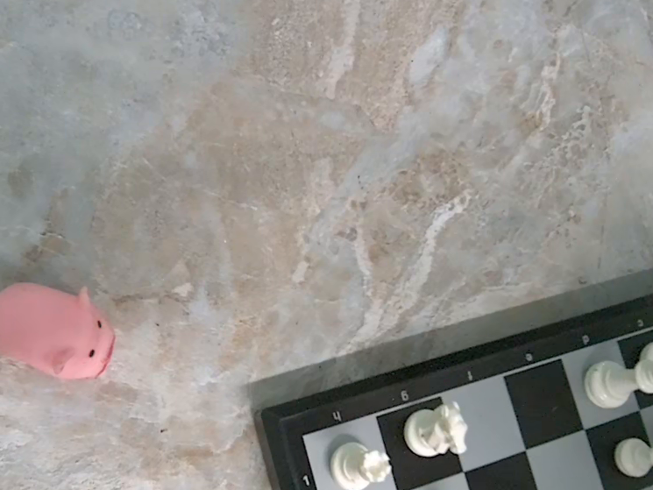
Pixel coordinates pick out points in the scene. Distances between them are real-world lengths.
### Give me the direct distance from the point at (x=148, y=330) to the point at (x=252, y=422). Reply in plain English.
The straight-line distance between the point at (x=148, y=330) and the point at (x=252, y=422) is 58 millimeters.

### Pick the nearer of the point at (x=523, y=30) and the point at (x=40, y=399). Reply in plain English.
Out of the point at (x=523, y=30) and the point at (x=40, y=399), closest to the camera is the point at (x=40, y=399).

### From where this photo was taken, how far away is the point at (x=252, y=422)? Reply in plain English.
In camera coordinates, the point at (x=252, y=422) has a depth of 244 millimeters.

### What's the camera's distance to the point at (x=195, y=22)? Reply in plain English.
Relative to the camera, the point at (x=195, y=22) sits at a depth of 297 millimeters.

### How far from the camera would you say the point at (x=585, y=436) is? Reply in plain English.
Measured from the camera, the point at (x=585, y=436) is 272 millimeters away.

